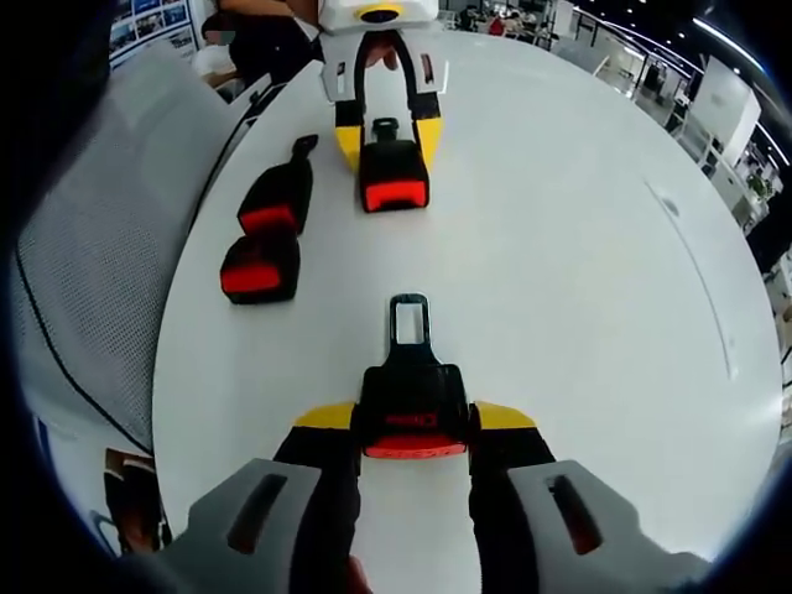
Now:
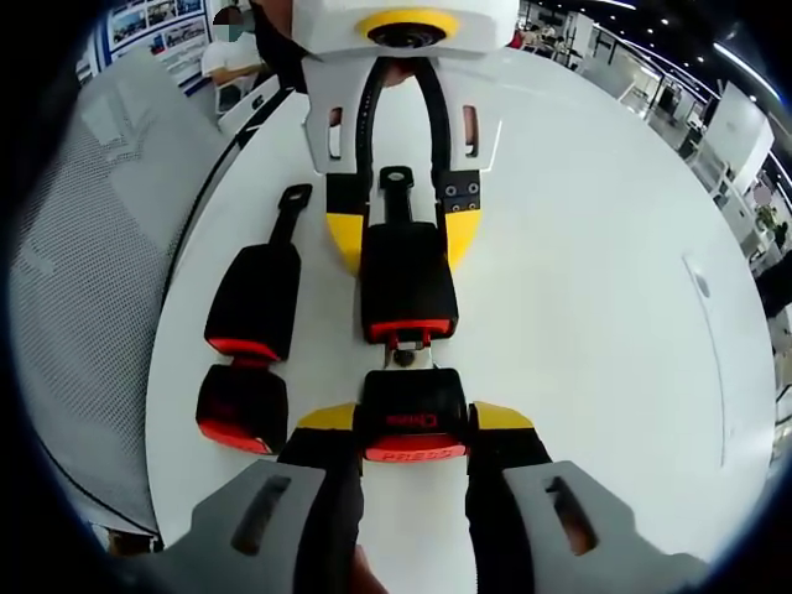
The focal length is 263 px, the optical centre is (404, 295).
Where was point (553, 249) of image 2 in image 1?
[510, 159]
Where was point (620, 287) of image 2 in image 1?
[576, 186]
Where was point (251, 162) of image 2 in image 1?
[263, 130]
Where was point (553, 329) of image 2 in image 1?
[514, 204]
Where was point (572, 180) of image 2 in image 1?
[528, 120]
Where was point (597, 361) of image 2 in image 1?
[559, 229]
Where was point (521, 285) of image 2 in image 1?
[483, 177]
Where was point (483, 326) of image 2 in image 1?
[454, 199]
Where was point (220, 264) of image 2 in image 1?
[245, 190]
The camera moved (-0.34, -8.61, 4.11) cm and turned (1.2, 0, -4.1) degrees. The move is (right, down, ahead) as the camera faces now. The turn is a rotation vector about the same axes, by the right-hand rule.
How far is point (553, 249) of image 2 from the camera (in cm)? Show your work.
Match in image 1: (510, 159)
Lens distortion: too large to triangulate
Estimated depth ≈ 18.1 cm
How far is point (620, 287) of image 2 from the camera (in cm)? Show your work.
Match in image 1: (576, 186)
Lens distortion: too large to triangulate
Estimated depth ≈ 16.7 cm
